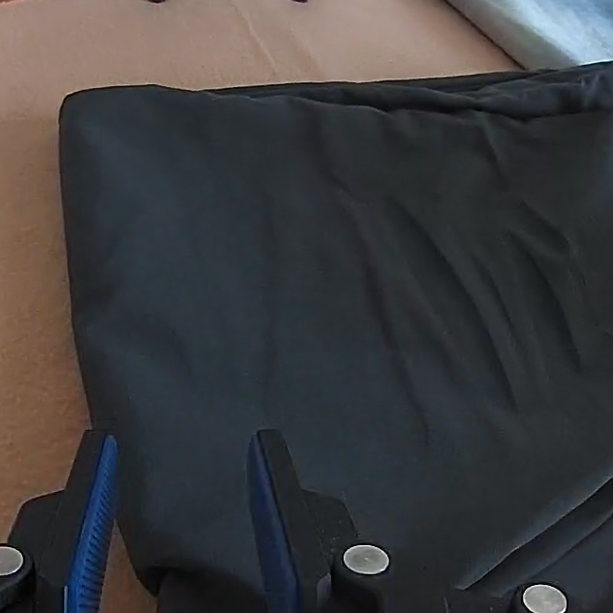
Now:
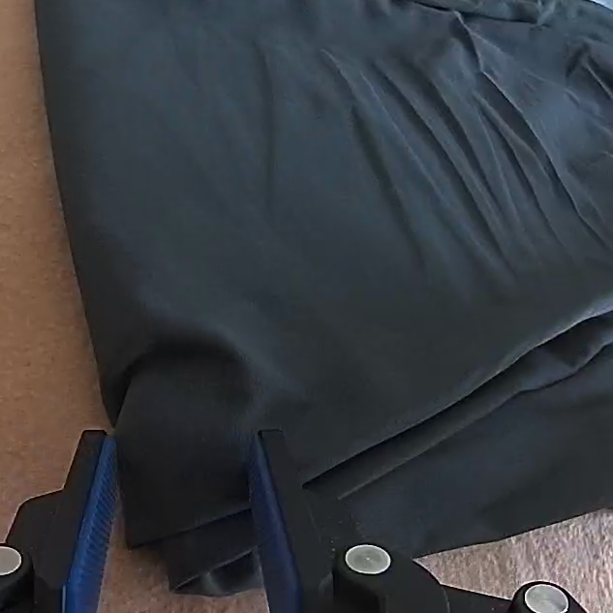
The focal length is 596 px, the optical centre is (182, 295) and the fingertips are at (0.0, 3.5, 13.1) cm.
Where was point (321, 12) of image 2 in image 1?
[336, 144]
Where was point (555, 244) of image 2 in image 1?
[580, 382]
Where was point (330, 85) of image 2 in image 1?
[341, 236]
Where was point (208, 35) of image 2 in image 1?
[217, 189]
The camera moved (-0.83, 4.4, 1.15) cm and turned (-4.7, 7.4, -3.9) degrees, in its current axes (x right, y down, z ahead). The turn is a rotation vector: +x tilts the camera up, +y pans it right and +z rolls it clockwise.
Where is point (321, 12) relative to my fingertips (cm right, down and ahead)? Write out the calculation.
In image 1: (336, 144)
Lens distortion: too large to triangulate
Depth ~ 24.5 cm
Right of the camera ~ 6.3 cm
Down from the camera ~ -12.9 cm
Offset = (right, down, depth) - fingertips = (6.3, -12.9, 24.5) - (0.0, 3.5, 13.1) = (6.3, -16.4, 11.4) cm
Between the fingers? no
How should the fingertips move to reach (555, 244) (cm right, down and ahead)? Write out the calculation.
In image 1: (580, 382)
Lens distortion: too large to triangulate
Depth ~ 20.0 cm
Right of the camera ~ 14.6 cm
Down from the camera ~ -2.0 cm
Offset = (right, down, depth) - fingertips = (14.6, -2.0, 20.0) - (0.0, 3.5, 13.1) = (14.6, -5.5, 6.9) cm
Between the fingers? no
